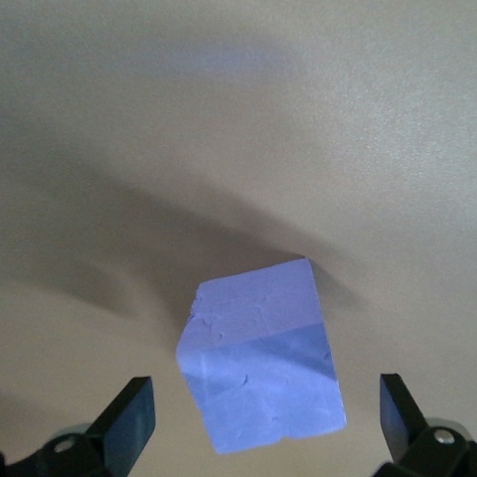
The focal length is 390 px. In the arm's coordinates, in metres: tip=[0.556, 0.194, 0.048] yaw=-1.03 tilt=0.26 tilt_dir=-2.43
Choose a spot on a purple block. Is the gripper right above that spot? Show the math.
Purple block: at (254, 360)
Where the gripper would land: (268, 380)
Gap right in the image ≈ -0.004 m
Gap up in the image ≈ 0.016 m
Image right, in the arm's axes = (cos(yaw), sin(yaw)) = (cos(-1.03), sin(-1.03)) = (0.515, -0.857)
Image up, in the arm's axes = (-sin(yaw), cos(yaw)) = (0.857, 0.515)
Move = gap right · image right + gap up · image up = -0.004 · (0.515, -0.857) + 0.016 · (0.857, 0.515) = (0.012, 0.012) m
Target = tip + move = (0.556, 0.194) + (0.012, 0.012) = (0.568, 0.206) m
Length of the move = √(0.012² + 0.012²) = 0.017 m
Lined up (within 0.02 m)? 0.017 < 0.02, so yes
